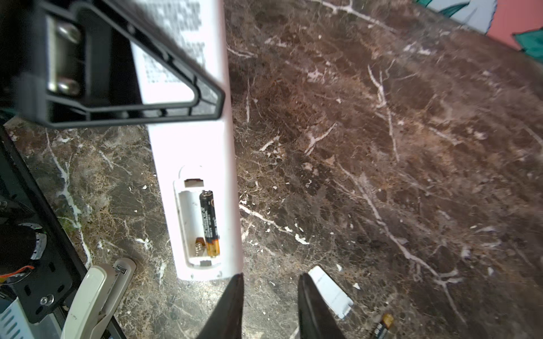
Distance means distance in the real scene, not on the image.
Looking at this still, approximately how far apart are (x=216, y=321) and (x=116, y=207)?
1.088 ft

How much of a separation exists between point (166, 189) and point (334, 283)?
0.231 metres

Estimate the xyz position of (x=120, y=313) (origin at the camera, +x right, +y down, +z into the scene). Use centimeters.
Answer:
(-20.6, 17.8, 26.1)

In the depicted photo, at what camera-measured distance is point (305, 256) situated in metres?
0.260

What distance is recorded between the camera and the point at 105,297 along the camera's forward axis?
242 mm

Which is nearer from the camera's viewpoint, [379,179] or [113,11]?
[113,11]

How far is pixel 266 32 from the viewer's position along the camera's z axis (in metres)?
0.377

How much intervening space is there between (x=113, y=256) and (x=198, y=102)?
30.6cm

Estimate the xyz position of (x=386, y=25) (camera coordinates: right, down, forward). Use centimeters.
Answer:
(21.8, -26.2, 35.4)

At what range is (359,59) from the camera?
339 mm

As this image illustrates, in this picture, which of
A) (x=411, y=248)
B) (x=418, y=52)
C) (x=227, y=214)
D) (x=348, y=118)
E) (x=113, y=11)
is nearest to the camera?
(x=113, y=11)

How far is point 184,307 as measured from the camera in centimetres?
25.6

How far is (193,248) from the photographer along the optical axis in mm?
135

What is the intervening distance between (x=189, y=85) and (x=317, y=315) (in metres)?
0.109

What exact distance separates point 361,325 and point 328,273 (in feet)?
0.213

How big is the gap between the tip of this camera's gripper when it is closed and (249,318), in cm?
19.6

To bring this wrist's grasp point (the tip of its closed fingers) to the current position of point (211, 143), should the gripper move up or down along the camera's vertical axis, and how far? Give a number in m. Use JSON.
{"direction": "up", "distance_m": 0.068}

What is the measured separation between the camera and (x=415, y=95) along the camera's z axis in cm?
31.0

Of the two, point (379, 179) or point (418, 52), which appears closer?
point (379, 179)

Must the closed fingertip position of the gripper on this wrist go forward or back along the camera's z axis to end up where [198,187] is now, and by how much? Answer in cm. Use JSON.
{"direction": "forward", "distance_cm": 2.5}

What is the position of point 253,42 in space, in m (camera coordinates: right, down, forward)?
(-0.031, -0.244, 0.373)

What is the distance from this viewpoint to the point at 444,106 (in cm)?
30.1

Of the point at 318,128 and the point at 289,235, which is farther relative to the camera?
the point at 318,128

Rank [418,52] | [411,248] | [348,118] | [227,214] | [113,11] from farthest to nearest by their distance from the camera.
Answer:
[418,52], [348,118], [411,248], [227,214], [113,11]

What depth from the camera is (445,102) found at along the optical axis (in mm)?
302

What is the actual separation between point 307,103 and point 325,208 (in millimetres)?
168

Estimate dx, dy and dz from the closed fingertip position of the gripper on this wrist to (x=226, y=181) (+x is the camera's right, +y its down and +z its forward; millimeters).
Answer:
(-26, -47, 25)
